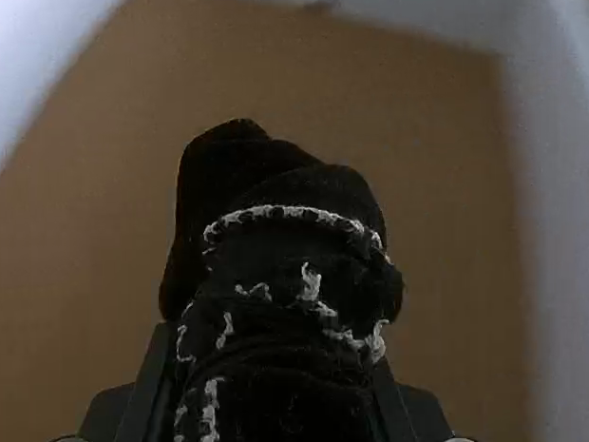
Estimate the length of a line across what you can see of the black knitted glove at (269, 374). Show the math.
Actual size: about 3.1 cm
Edge pixels: (174, 365), (370, 385)
Size in the image = sqrt((370 - 174)^2 + (385 - 365)^2) = 197 px
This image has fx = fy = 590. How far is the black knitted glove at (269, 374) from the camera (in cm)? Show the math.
Distance from the camera = focal length * actual size / size in the image = 590 * 3.1 / 197 = 9.3 cm
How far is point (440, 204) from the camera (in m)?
0.318
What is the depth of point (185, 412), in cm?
8.1
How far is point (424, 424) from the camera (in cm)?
8.6
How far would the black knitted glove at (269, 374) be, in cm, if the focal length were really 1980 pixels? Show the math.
Distance from the camera = focal length * actual size / size in the image = 1980 * 3.1 / 197 = 31.2 cm
